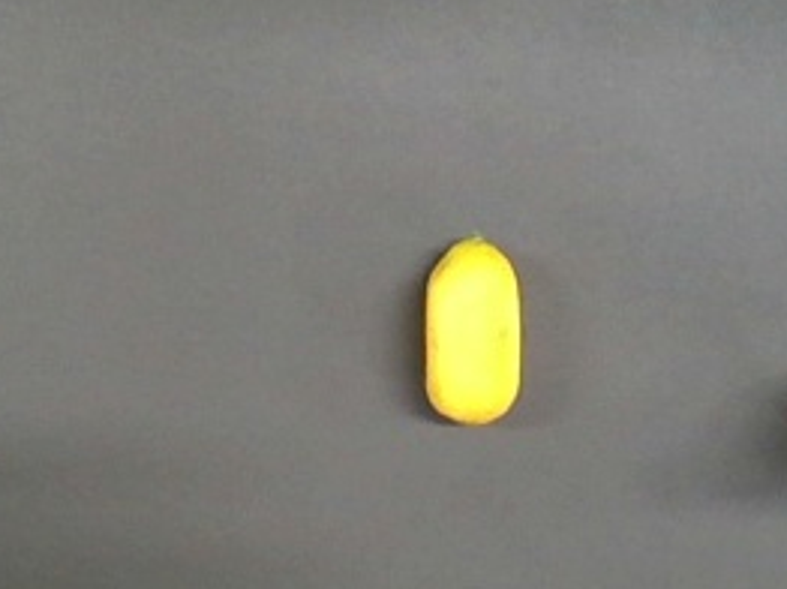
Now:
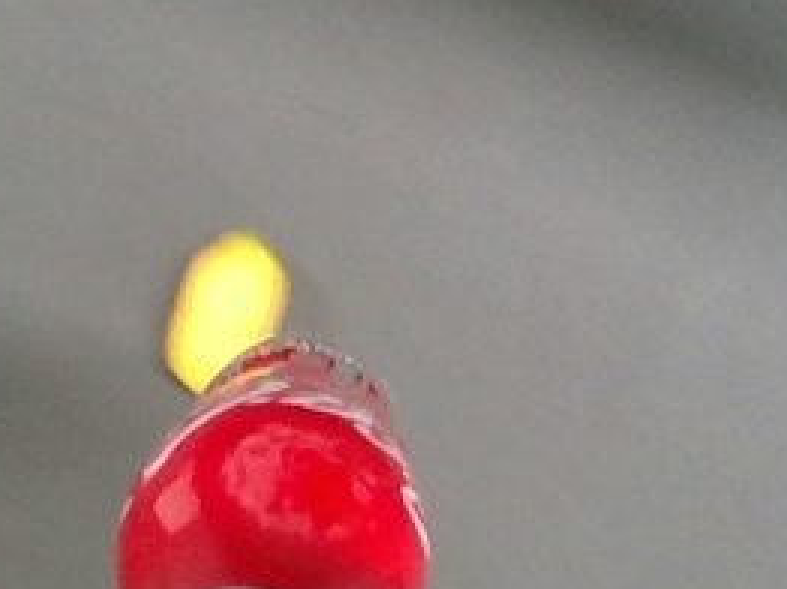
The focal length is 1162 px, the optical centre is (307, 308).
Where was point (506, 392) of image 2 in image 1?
[781, 310]
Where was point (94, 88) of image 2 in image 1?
[237, 142]
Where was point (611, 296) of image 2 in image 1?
out of view
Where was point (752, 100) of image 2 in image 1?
out of view
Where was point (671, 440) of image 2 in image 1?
out of view
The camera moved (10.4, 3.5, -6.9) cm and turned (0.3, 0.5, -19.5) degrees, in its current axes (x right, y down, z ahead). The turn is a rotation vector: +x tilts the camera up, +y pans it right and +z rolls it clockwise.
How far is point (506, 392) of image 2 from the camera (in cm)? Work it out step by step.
In image 1: (781, 310)
Lens distortion: small
With the camera's turn undone = (781, 310) rotated by (-0.3, -0.5, 19.5) degrees = (741, 472)
Disparity in x = 741 - 506 = 235 px
Pixels from centre = 741 - 307 = 434 px
Depth = (focal length * move right - pixels from centre * move ahead) / disparity = (1162 * 10.4 - 434 * (-6.9)) / 235 = (12084.8 - (-2994.6)) / 235 = 15079.4 / 235 = 64.2 cm
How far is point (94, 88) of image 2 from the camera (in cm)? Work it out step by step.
In image 1: (237, 142)
Lens distortion: small
With the camera's turn undone = (237, 142) rotated by (-0.3, -0.5, 19.5) degrees = (285, 132)
Disparity in x = 285 - 94 = 191 px
Pixels from centre = 285 - 307 = -22 px
Depth = (focal length * move right - pixels from centre * move ahead) / disparity = (1162 * 10.4 - (-22) * (-6.9)) / 191 = (12084.8 - 151.8) / 191 = 11933 / 191 = 62.5 cm
